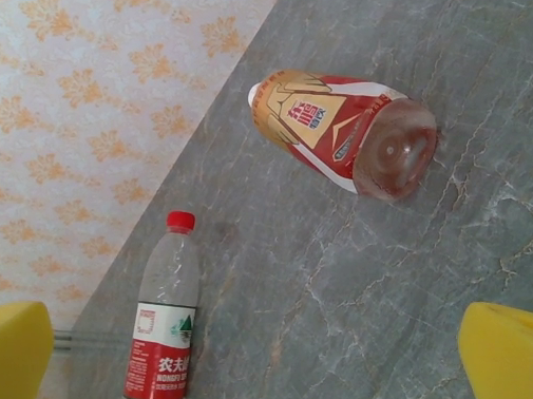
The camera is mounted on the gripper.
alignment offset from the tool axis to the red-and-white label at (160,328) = Left 9.3 centimetres, down 24.9 centimetres
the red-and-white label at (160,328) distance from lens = 40.5 centimetres
